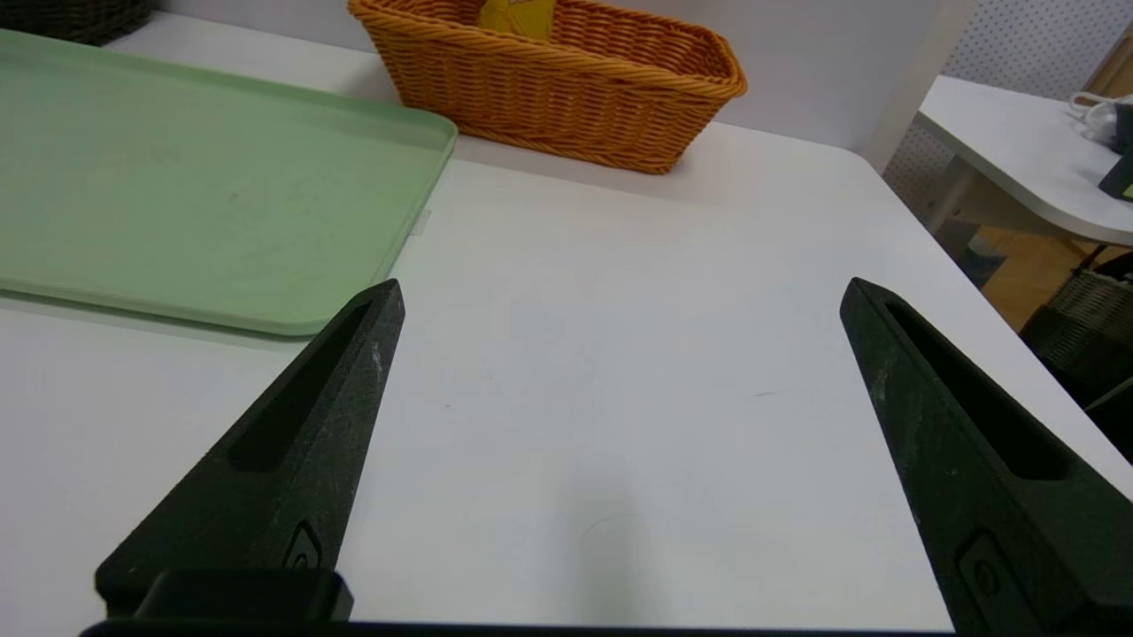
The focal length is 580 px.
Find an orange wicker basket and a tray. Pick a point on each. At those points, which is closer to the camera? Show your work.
Orange wicker basket: at (604, 95), depth ≈ 41.1 cm
Tray: at (214, 193), depth ≈ 33.4 cm
Comparison: 33.4 < 41.1
Closer: tray
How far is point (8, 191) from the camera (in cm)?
30.1
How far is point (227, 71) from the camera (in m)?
0.479
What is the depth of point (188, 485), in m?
0.069
